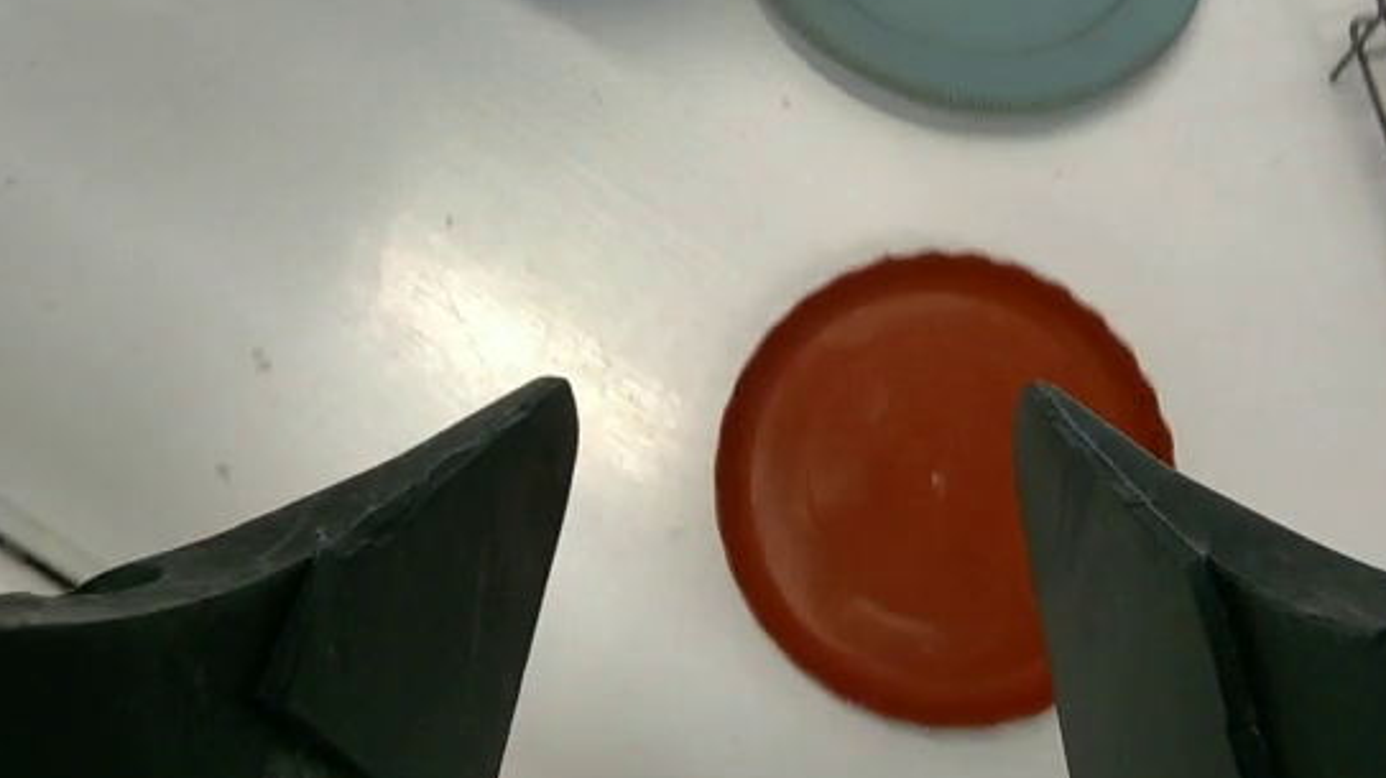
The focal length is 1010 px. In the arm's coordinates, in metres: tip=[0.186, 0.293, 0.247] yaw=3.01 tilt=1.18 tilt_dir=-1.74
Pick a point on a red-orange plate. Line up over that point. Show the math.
Red-orange plate: at (866, 457)
Where the gripper would land: (763, 521)
Offset right in the picture ≈ 0.038 m
Offset up in the picture ≈ 0.024 m
Picture right, in the arm's axes = (cos(yaw), sin(yaw)) = (cos(3.01), sin(3.01)) = (-0.991, 0.131)
Picture up, in the arm's axes = (-sin(yaw), cos(yaw)) = (-0.131, -0.991)
Move = offset right · picture right + offset up · picture up = 0.038 · (-0.991, 0.131) + 0.024 · (-0.131, -0.991) = (-0.041, -0.019) m
Target = tip + move = (0.186, 0.293) + (-0.041, -0.019) = (0.145, 0.274) m
Length of the move = √((-0.041)² + (-0.019)²) = 0.045 m
Already lined up (within 0.02 m)? 0.045 ≥ 0.02, so no
